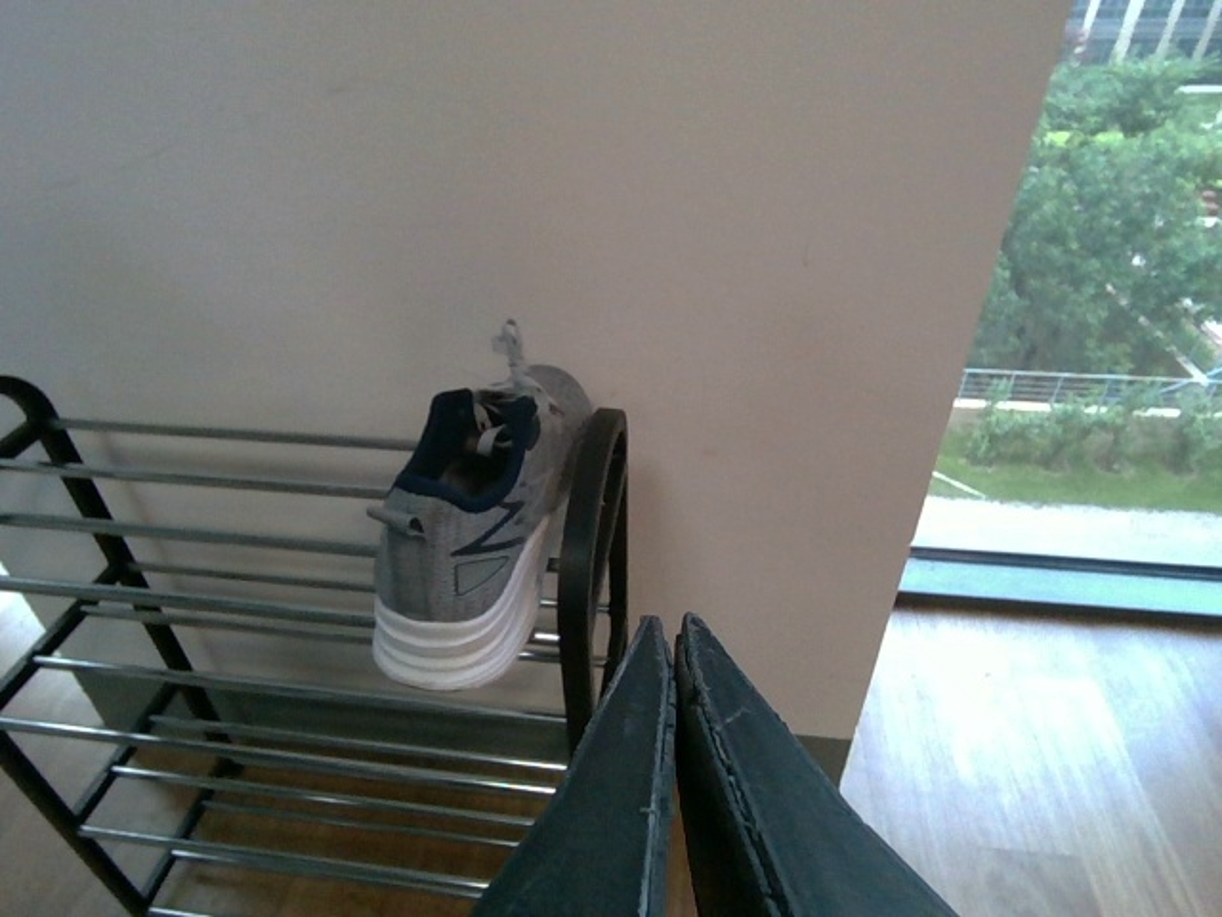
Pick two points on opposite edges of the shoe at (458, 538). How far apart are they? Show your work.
True span ≈ 21.4 cm
Endpoints: (418, 687), (517, 325)
Span in pixels = sqrt((517 - 418)^2 + (687 - 325)^2) = 375 px
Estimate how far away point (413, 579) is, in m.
0.35
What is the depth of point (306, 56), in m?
0.47
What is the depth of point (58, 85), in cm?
49.1
